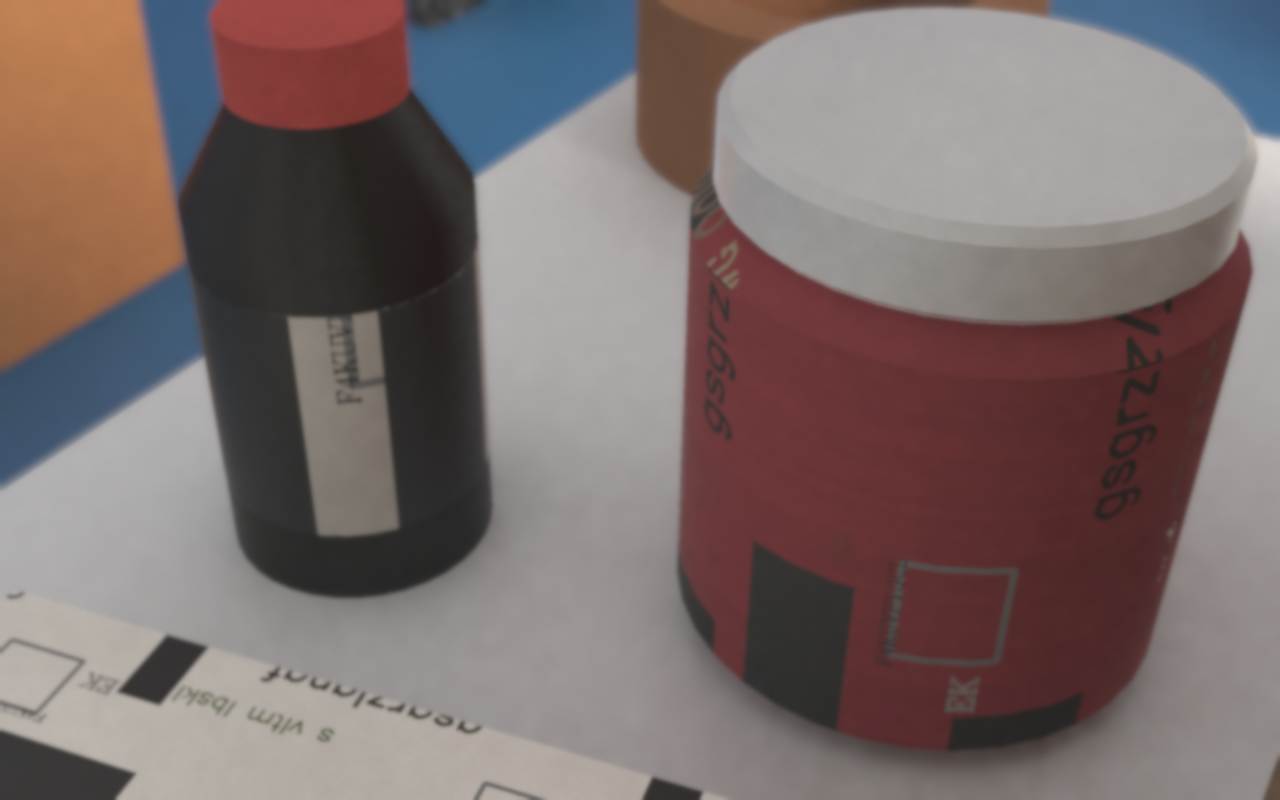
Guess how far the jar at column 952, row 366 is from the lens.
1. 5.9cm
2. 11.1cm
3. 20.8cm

3

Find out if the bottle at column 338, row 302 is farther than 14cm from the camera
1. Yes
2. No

1

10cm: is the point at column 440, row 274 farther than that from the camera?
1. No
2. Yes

2

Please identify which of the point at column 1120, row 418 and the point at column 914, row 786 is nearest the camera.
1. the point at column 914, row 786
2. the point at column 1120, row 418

2

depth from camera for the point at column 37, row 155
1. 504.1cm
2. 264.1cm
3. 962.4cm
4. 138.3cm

4

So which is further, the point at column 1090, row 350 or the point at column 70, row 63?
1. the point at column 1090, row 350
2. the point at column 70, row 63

2

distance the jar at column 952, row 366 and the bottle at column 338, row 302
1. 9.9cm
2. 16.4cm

1

